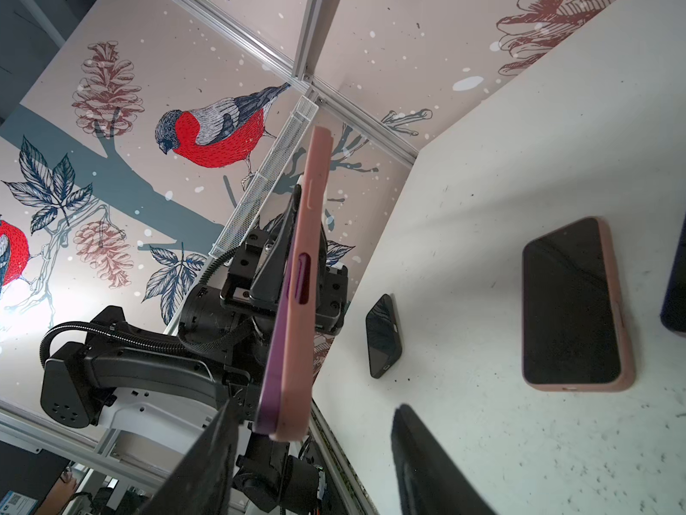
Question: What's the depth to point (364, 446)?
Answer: I'd say 43.1cm.

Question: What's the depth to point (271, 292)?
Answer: I'd say 20.7cm.

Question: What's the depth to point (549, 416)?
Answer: I'd say 25.2cm.

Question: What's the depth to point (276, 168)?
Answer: I'd say 73.5cm.

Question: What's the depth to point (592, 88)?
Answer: I'd say 39.1cm.

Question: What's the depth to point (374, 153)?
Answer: I'd say 89.8cm.

